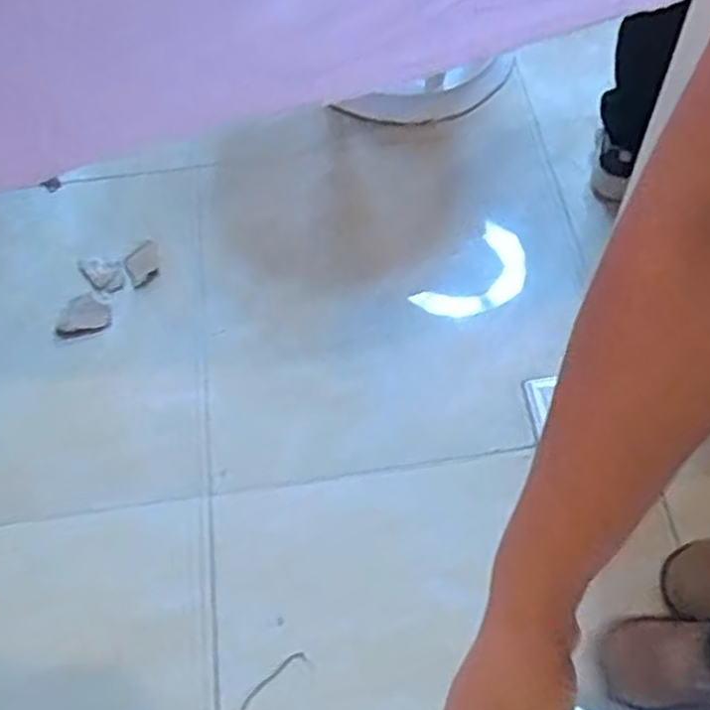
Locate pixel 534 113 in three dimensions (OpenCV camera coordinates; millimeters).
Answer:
(296, -397, 1277)

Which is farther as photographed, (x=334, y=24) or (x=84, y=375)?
(x=84, y=375)

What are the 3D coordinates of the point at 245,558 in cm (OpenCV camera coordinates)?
(-13.0, 24.4, 94.7)

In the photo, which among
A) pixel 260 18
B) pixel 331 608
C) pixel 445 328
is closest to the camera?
pixel 260 18

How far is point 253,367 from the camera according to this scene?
111.5cm

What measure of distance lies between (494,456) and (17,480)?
1.967 feet

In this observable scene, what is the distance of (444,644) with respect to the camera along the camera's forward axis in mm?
926

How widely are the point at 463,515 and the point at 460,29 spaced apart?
62.8 centimetres

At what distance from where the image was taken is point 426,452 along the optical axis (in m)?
1.029

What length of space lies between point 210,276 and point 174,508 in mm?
355

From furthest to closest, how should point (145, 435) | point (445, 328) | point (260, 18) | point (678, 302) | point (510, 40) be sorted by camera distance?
point (445, 328)
point (145, 435)
point (510, 40)
point (260, 18)
point (678, 302)

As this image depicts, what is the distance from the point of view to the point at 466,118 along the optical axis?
1.293 metres

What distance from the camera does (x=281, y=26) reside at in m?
0.495

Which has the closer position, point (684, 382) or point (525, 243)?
point (684, 382)

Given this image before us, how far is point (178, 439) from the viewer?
104.2 cm

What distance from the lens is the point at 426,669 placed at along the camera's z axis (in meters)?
0.914

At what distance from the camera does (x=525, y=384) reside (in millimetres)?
1058

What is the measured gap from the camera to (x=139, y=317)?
1.117 metres

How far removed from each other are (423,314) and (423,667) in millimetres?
499

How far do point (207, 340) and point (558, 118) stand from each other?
0.672 metres

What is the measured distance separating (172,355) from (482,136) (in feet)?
2.019

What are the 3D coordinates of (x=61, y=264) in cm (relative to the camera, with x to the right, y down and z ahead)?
(-45.2, -13.9, 123.2)

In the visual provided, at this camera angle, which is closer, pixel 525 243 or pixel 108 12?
pixel 108 12
